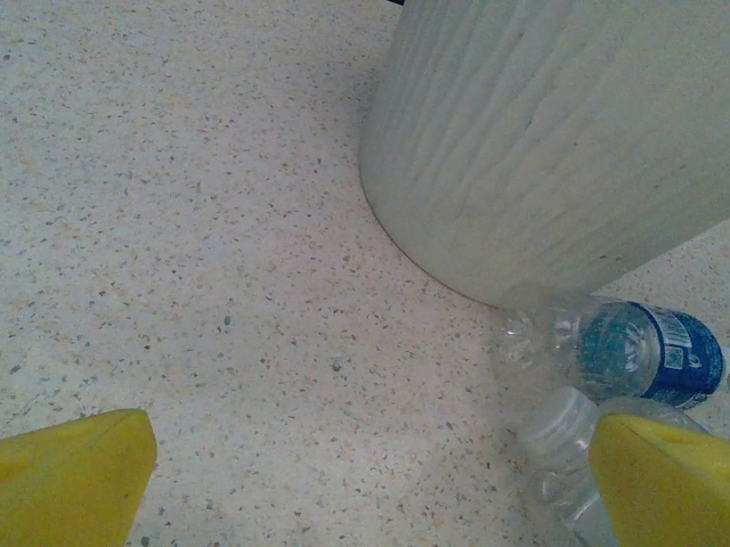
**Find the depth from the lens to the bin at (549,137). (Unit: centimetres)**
18.9

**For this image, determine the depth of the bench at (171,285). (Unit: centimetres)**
24.1

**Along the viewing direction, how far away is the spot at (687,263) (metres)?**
0.397

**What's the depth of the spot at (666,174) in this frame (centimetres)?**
18.1

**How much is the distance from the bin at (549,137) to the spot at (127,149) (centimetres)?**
24.6

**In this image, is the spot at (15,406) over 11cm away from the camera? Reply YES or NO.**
YES.

